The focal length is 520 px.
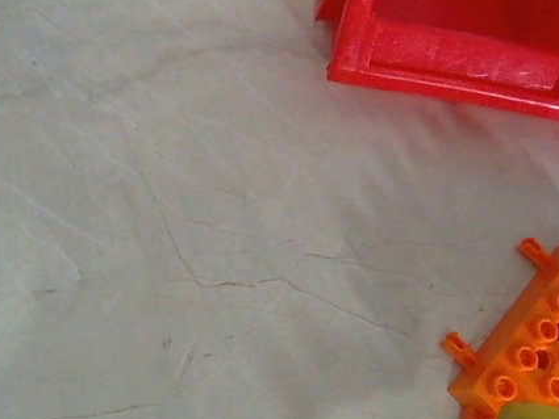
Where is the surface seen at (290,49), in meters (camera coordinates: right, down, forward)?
(0.005, -0.080, 0.264)

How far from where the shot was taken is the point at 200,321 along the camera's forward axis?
0.20 m

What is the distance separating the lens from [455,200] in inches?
10.03

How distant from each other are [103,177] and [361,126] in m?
0.12

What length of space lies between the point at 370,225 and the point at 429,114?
72mm

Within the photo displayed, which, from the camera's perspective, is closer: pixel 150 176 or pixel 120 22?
pixel 150 176

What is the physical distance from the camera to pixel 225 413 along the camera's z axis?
0.19m

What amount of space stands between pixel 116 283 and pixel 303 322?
78mm

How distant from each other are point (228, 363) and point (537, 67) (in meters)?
0.18

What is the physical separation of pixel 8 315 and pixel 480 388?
18.3cm

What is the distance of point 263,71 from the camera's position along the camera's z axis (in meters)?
0.26

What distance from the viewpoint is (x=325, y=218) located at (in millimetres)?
234

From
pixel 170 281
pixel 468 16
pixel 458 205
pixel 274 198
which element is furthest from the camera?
pixel 468 16

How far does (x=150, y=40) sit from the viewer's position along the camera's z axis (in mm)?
246

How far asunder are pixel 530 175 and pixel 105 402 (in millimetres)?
227

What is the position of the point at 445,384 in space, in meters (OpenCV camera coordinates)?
(0.069, 0.073, 0.219)

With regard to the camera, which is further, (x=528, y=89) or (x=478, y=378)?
(x=528, y=89)

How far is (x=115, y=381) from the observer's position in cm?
18.6

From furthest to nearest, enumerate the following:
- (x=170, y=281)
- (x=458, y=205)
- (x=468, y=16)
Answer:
(x=468, y=16), (x=458, y=205), (x=170, y=281)

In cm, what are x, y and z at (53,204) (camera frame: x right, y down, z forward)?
(-9.3, -0.2, 20.5)

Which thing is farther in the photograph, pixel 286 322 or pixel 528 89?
pixel 528 89

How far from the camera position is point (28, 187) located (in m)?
0.20

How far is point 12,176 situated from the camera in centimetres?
20.5
